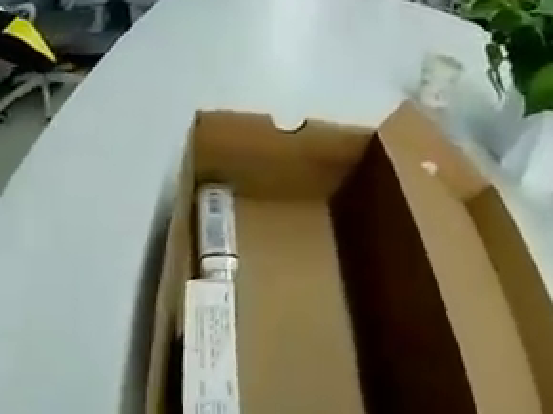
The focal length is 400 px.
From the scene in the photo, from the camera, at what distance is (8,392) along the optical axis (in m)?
0.204

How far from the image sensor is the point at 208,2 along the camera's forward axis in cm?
87.5

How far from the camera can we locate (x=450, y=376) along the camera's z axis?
187mm

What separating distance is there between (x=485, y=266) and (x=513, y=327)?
0.216 feet

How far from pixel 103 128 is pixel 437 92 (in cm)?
50.3

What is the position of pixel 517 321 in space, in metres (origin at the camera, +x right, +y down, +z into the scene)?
(0.213, 0.096, 0.299)

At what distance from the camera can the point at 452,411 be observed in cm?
17.7

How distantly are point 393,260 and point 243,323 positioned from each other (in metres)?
0.116

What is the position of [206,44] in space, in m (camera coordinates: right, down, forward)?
(-0.119, -0.283, 0.653)

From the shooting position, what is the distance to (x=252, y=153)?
1.118 ft

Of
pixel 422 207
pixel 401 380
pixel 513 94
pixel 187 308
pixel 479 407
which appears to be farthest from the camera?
pixel 513 94

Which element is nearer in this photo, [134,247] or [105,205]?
[134,247]

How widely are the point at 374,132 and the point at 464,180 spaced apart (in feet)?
0.412

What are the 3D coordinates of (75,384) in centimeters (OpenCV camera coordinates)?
(-13.3, 11.2, 22.1)

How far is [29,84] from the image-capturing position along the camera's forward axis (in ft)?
5.680

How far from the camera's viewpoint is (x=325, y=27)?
0.846 metres

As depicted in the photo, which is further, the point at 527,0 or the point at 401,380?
the point at 527,0

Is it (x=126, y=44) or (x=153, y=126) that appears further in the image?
(x=126, y=44)

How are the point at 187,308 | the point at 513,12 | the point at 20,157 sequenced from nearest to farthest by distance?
1. the point at 187,308
2. the point at 513,12
3. the point at 20,157

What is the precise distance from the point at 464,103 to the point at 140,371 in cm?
68.9

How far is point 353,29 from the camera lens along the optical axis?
88.4 cm

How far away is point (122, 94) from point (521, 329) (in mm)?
524

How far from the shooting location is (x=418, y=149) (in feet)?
1.171
